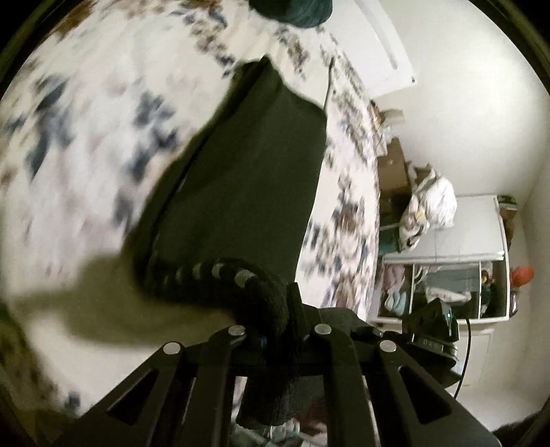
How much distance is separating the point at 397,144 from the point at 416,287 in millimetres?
1861

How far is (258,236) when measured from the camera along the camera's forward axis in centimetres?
25.2

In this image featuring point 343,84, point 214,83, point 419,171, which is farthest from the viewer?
point 419,171

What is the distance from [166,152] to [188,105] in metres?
0.076

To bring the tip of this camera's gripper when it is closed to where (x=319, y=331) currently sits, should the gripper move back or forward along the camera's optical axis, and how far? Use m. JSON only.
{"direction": "back", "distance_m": 0.052}

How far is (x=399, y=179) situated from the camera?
1.700 meters

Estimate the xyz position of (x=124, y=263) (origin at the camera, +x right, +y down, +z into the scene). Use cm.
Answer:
(-13.9, 2.8, 15.5)

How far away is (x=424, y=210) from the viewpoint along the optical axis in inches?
59.98

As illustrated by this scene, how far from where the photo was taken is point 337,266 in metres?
0.465

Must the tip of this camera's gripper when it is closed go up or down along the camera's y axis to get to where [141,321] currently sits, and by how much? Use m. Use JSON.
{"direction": "down", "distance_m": 0.052}

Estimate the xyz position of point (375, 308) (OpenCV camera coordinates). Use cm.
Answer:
(126.2, 95.6, 233.0)

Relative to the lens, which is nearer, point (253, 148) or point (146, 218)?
point (146, 218)

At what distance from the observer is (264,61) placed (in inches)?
10.67

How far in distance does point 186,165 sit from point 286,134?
17.0 cm

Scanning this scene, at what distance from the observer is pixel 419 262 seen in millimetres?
2198

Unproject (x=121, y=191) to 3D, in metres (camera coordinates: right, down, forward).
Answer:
(-0.144, -0.038, 0.154)

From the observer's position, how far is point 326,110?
53.2cm

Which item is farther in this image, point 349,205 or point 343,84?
point 343,84

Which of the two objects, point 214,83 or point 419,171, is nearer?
point 214,83

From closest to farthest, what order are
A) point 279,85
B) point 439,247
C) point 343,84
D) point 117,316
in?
point 117,316 < point 279,85 < point 343,84 < point 439,247

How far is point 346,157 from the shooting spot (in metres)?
0.593

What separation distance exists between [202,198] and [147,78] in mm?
170

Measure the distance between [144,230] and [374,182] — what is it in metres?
0.923

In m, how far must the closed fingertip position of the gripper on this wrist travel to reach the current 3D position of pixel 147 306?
0.135

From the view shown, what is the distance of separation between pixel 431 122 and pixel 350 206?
5.743ft

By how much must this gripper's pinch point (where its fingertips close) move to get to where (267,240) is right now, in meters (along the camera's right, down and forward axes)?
(-0.011, -0.025, 0.131)

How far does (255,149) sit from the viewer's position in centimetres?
25.0
